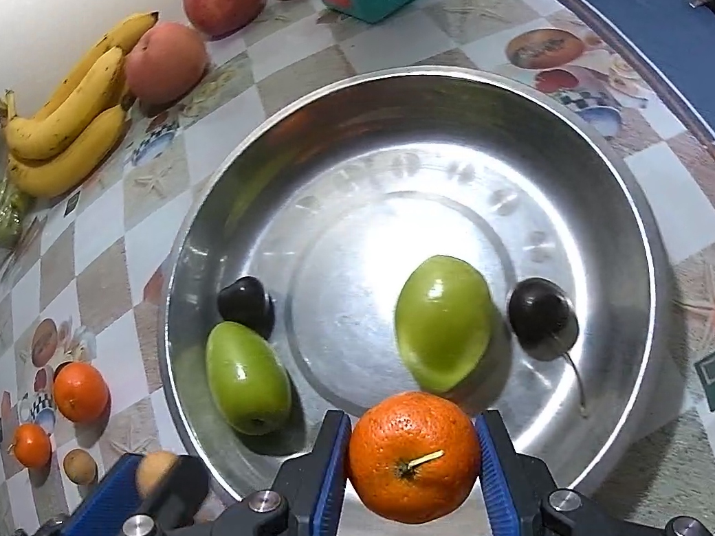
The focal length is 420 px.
Of the steel bowl and the orange @ (412, 460), the shallower in depth is the orange.
The breadth of the orange @ (412, 460) is about 35 millimetres.
